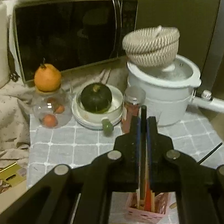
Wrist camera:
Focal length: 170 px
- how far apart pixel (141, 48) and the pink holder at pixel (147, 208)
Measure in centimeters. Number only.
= 38.8
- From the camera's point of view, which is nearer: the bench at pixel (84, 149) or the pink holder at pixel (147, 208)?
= pink holder
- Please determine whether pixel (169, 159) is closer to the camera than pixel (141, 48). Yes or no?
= Yes.
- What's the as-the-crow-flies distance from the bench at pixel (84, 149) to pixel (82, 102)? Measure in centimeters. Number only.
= 13.9
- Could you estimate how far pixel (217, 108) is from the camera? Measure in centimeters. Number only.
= 47.2
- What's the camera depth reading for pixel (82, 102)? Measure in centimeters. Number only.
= 51.6
